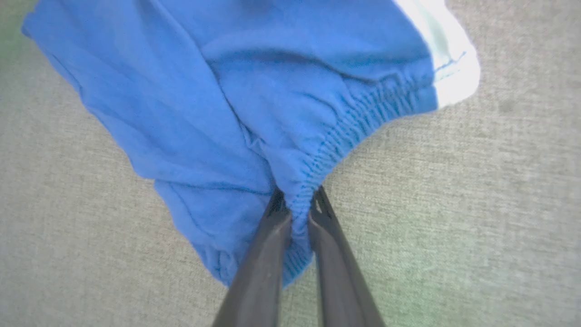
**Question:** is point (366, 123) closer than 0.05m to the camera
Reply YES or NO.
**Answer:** NO.

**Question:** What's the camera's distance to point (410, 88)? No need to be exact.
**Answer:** 0.09m.

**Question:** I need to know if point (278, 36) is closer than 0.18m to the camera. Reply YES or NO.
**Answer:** YES.

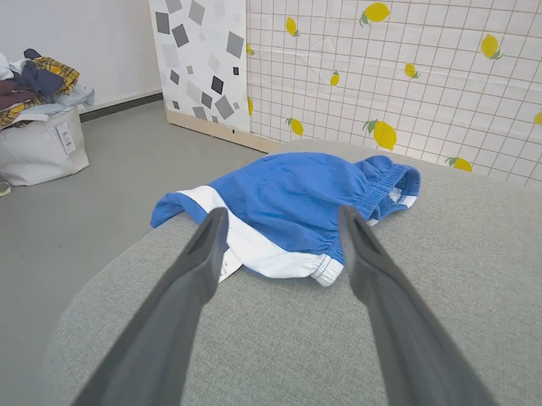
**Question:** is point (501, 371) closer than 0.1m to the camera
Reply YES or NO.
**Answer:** NO.

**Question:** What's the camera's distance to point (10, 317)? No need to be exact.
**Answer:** 0.65m.

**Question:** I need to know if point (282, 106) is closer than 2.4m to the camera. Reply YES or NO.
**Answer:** YES.

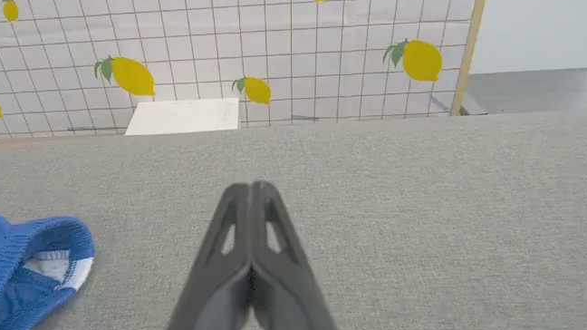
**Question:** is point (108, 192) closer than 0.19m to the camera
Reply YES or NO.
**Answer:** NO.

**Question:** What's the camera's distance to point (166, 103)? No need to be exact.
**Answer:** 0.92m.

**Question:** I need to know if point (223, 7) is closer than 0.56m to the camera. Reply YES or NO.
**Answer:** NO.

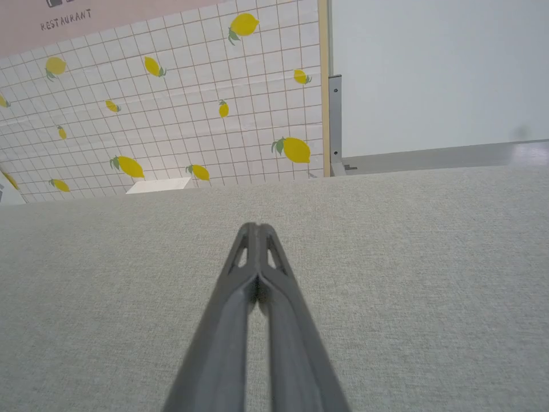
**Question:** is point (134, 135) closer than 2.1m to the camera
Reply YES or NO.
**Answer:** YES.

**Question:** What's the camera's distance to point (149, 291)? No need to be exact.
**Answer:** 0.25m.

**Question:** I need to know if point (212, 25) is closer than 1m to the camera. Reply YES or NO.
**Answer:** YES.

